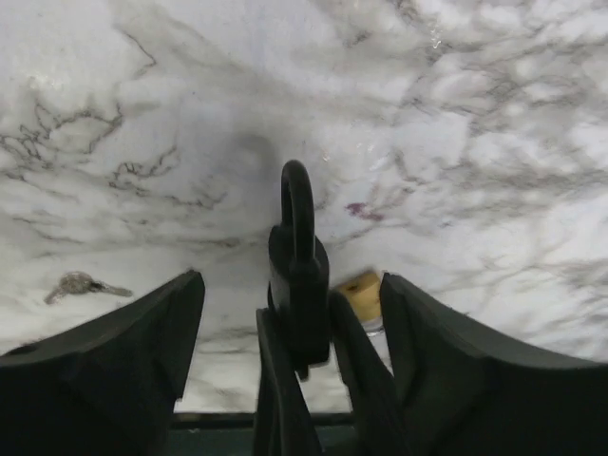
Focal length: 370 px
If you extend the line from the tiny silver-grey metal key at (77, 282) through the black padlock at (298, 289) beyond the black padlock at (298, 289), does it keep heading left or right horizontally?
right

Seen from the camera, does reaching the black padlock at (298, 289) from its left put the hand between the tiny silver-grey metal key at (77, 282) and the black padlock at (298, 289)?
yes

